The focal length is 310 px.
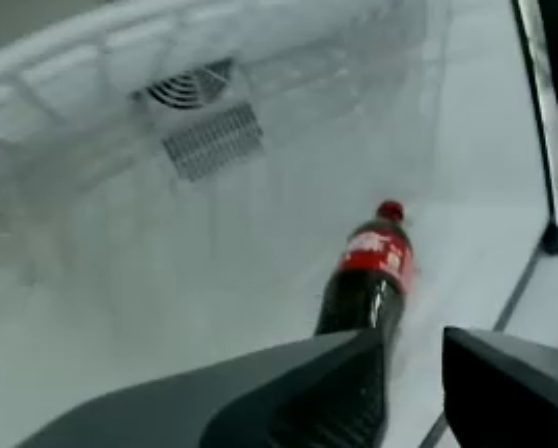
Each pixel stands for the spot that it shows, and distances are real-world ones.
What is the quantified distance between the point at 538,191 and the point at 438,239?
0.385 ft

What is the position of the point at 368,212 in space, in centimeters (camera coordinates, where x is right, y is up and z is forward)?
(11.1, 1.3, 39.1)

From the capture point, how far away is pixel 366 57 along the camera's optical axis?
1.031 feet

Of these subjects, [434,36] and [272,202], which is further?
[272,202]

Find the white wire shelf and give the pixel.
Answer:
[156,88]

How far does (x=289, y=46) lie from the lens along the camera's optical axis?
1.015ft

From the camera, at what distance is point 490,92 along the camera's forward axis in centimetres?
21.6

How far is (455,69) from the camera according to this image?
9.13 inches

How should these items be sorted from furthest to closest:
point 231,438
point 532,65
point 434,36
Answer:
point 434,36
point 532,65
point 231,438

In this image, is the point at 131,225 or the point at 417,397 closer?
the point at 417,397

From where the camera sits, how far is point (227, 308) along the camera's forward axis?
0.337 metres

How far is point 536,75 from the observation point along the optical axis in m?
0.181

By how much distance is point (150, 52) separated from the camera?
0.531 feet

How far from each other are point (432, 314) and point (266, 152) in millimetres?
225

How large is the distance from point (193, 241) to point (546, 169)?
1.145ft

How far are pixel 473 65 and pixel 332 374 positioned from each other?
27.1 centimetres

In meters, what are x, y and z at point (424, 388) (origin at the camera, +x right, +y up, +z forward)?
(0.093, -0.122, 0.198)

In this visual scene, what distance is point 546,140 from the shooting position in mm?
207
